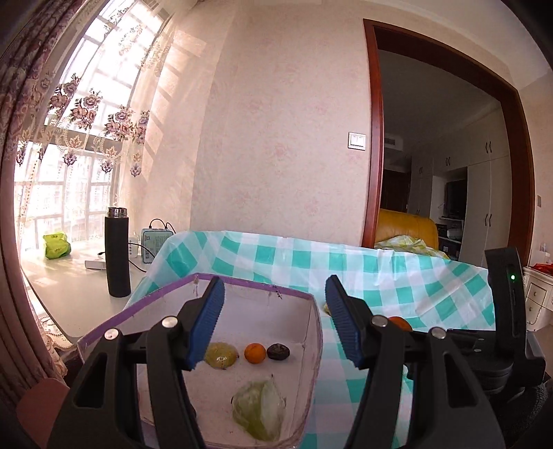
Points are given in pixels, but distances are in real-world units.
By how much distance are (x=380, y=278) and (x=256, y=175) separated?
2.528ft

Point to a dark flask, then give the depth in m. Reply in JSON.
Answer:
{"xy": [117, 251], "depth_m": 0.400}

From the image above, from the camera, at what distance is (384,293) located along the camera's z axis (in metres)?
0.577

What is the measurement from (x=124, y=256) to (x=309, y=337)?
0.449 metres

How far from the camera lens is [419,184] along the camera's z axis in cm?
331.3

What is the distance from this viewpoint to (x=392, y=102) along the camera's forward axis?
2645 millimetres

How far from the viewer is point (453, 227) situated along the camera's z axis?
2290mm

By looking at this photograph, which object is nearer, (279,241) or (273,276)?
(273,276)

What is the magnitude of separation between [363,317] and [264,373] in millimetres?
305

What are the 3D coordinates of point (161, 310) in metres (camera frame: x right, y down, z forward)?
(-0.196, 0.144, 0.310)

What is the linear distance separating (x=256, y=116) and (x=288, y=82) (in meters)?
0.274

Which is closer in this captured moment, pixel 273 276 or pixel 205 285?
pixel 205 285

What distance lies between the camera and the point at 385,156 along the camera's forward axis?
432.3 centimetres

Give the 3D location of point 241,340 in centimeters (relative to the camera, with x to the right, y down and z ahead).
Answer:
(-6.9, 22.7, 38.1)

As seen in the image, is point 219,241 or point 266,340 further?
point 219,241

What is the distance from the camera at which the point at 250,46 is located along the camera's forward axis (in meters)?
1.005

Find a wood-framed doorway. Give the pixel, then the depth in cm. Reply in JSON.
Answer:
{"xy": [376, 137], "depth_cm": 92.9}

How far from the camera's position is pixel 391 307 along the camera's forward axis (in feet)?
1.765

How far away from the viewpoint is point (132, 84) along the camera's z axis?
0.754m
